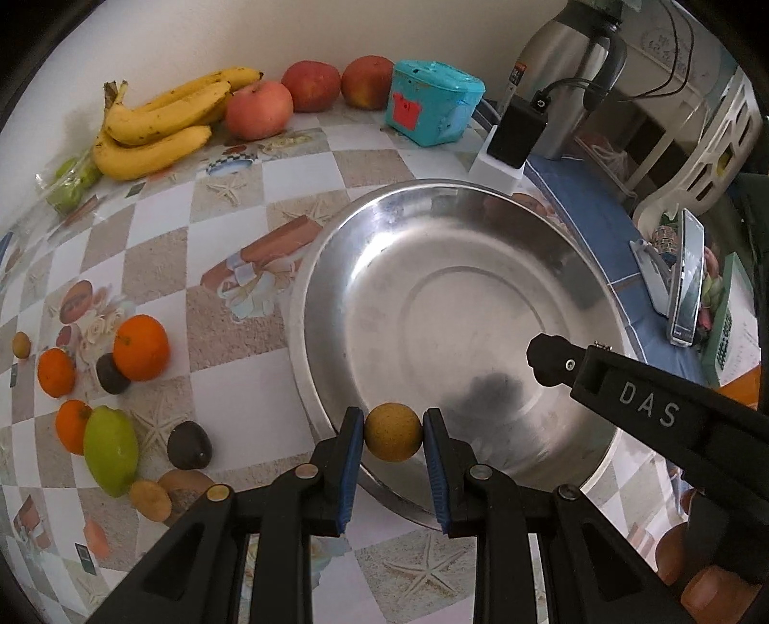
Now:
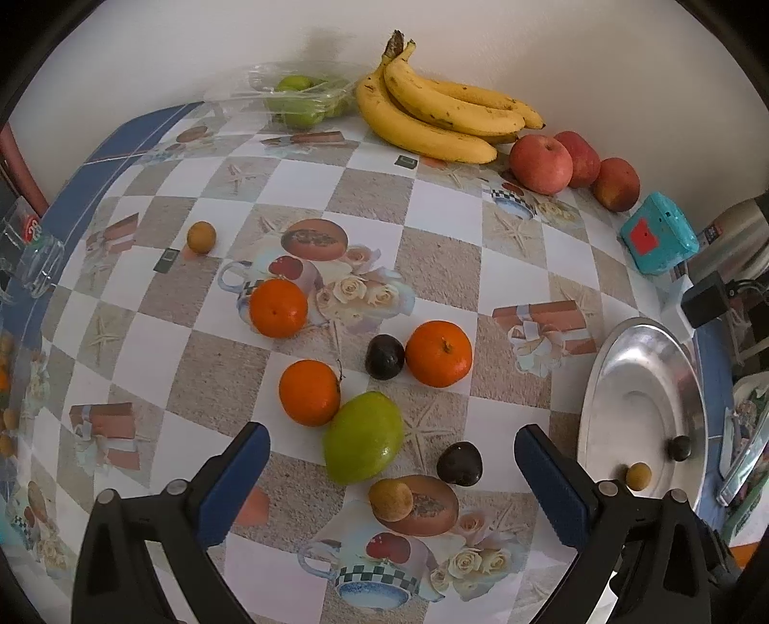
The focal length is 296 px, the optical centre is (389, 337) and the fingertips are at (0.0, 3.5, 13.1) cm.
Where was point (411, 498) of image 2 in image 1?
[164, 494]
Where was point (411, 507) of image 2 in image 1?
[167, 503]
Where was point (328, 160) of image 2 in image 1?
[82, 228]
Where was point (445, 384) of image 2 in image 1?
[153, 374]
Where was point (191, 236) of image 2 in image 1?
[14, 349]
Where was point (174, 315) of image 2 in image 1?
[26, 413]
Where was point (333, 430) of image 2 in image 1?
[86, 452]
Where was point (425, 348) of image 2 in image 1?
[116, 351]
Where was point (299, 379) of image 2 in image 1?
[61, 420]
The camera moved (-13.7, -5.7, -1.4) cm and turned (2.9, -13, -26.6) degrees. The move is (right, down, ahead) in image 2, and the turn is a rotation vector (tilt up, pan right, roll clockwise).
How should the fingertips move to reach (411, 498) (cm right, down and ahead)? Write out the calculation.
Match in image 1: (164, 494)
Lens distortion: too large to triangulate
Depth by eye ≈ 14.7 cm
Right of the camera ≈ 1.2 cm
Down from the camera ≈ 8.9 cm
Offset = (right, down, depth) - fingertips = (1.2, 8.9, 14.7) - (0.0, 3.5, 13.1) = (1.2, 5.4, 1.6) cm
Between the fingers? no
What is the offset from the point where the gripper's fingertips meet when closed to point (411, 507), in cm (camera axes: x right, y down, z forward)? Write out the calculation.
Match in image 1: (167, 503)
Lens distortion: too large to triangulate
Depth by eye ≈ 14.3 cm
Right of the camera ≈ 1.2 cm
Down from the camera ≈ 9.3 cm
Offset = (right, down, depth) - fingertips = (1.2, 9.3, 14.3) - (0.0, 3.5, 13.1) = (1.2, 5.8, 1.2) cm
Between the fingers? no
